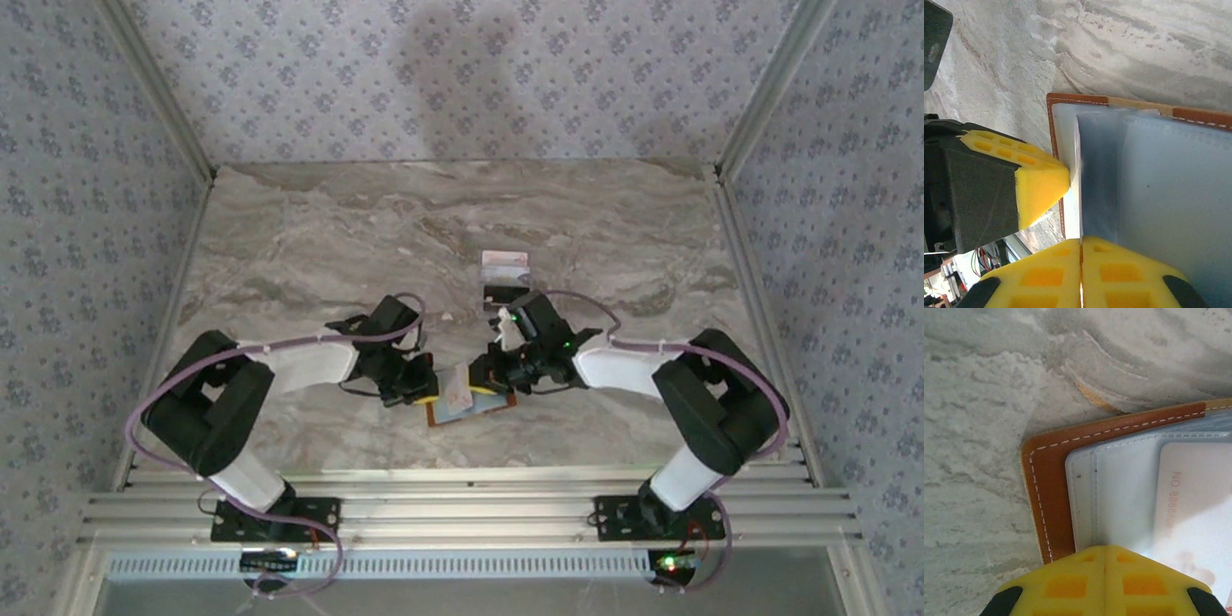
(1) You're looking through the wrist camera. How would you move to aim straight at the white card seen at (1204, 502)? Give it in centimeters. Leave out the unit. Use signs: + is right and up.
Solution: (3.2, 2.4)
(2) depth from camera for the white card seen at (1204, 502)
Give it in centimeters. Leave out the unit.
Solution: 8.3
